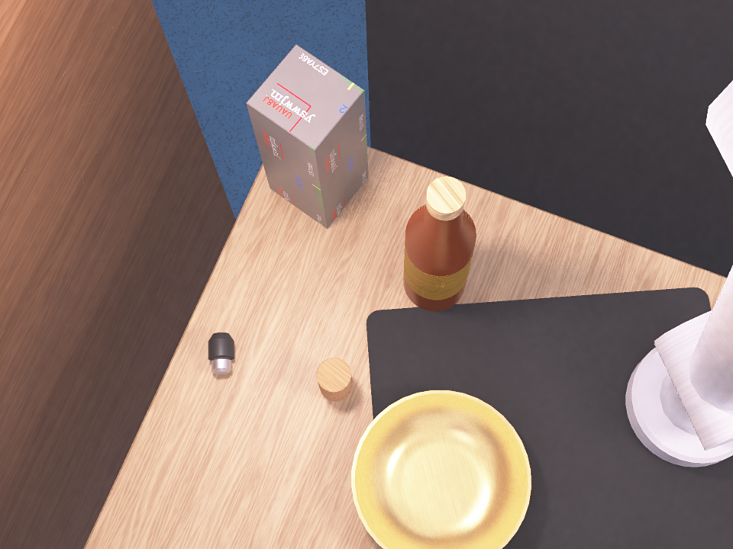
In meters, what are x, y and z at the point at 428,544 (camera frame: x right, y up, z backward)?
(0.055, -0.239, -0.995)

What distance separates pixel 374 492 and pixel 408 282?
19.2cm

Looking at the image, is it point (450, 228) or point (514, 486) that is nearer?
point (450, 228)

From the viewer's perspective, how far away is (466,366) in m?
1.054

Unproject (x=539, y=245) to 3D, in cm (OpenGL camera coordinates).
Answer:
(16.8, 2.9, -108.9)

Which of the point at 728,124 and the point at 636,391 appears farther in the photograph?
the point at 636,391

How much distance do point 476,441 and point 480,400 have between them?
4.3 centimetres

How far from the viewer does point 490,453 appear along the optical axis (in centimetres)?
101.9

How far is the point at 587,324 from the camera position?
41.86 inches

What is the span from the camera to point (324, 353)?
1.062 meters

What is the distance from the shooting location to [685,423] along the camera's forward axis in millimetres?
975

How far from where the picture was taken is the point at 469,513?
1.010 meters

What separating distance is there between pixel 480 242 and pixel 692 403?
28.2cm

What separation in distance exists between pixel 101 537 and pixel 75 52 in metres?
0.431

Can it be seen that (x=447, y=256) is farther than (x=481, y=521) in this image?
No

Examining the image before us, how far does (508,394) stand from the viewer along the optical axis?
3.428 feet

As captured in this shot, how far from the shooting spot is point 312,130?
0.917 metres

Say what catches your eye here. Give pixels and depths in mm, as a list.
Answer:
- box [311, 135]: 916 mm
- bottle [439, 247]: 915 mm
